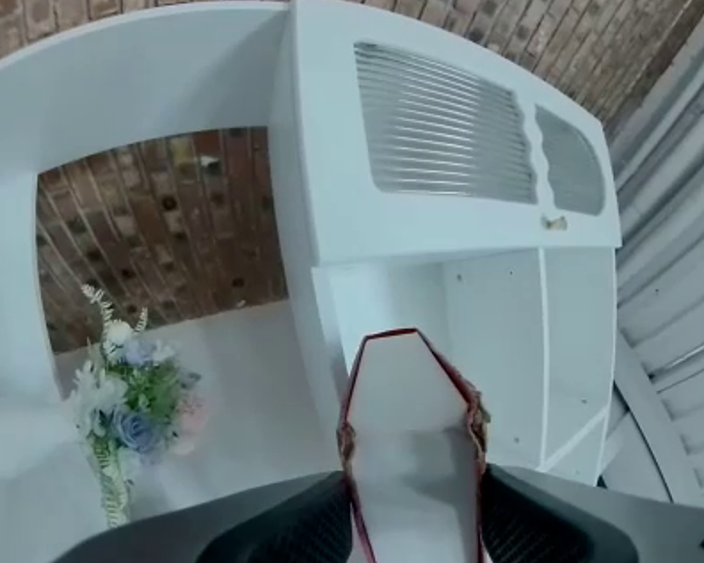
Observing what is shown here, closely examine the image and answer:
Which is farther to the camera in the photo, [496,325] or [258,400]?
[258,400]

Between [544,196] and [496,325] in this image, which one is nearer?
[544,196]

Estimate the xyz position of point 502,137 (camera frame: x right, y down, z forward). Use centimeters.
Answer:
(19.6, -21.1, 32.8)

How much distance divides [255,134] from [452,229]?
1.850 ft

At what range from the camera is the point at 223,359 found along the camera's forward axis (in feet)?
2.87

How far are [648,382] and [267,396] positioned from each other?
6.622 ft

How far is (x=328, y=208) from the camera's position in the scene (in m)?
0.24

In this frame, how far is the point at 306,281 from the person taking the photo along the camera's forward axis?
280mm

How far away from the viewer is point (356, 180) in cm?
24.6

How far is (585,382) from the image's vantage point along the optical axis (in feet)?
1.67

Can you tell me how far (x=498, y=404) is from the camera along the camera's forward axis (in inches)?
17.37

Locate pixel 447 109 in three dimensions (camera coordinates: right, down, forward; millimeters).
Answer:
(106, -219, 304)

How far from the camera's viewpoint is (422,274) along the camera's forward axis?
0.58 metres

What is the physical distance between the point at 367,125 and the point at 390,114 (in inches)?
1.41

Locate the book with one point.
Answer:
(418,496)

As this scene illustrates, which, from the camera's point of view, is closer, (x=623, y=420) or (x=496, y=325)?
(x=496, y=325)

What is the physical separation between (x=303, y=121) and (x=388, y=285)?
0.38 metres

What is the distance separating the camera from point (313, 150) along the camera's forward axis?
0.777 feet
